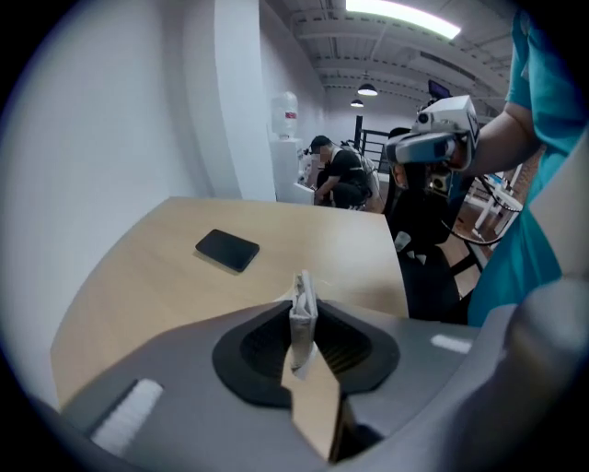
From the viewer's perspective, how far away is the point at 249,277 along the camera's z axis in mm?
251

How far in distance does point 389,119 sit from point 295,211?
4.81 meters

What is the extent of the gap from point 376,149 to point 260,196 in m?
3.38

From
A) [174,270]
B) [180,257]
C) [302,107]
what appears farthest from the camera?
[302,107]

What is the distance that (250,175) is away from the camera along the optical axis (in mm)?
935

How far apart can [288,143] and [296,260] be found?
1.30m

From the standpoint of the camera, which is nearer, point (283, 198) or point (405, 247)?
point (405, 247)

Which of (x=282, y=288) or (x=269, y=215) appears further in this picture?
(x=269, y=215)

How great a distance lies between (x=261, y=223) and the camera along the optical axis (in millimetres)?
370

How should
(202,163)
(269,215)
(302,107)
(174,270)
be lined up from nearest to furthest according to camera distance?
1. (174,270)
2. (269,215)
3. (202,163)
4. (302,107)

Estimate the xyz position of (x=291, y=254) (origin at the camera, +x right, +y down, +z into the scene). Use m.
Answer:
(-0.008, 0.042, 0.287)

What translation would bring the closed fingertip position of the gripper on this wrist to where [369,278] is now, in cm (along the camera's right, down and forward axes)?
(13.2, 2.9, 12.7)

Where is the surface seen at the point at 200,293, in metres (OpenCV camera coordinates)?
(-0.178, 0.111, 0.221)

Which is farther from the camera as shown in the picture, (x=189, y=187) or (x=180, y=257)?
(x=189, y=187)

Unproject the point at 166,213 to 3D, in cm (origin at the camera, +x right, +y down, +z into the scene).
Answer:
(-53.6, -9.0, 45.5)

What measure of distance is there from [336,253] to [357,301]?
109 millimetres

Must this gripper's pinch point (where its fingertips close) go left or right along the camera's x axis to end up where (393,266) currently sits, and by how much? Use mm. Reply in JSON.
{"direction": "right", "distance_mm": 197}

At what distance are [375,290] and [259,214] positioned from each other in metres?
0.35

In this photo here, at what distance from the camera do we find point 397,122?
9.049ft

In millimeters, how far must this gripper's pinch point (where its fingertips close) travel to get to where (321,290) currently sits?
130

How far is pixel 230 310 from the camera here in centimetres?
20.3

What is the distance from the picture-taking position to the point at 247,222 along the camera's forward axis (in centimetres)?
37.6

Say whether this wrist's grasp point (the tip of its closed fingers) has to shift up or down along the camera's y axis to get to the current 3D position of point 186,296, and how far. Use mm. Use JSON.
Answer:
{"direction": "down", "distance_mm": 65}

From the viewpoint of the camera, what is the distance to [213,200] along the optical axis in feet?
1.63

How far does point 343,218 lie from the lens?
0.38m

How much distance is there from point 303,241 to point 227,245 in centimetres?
17.3

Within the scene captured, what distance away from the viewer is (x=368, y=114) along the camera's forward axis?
9.723ft
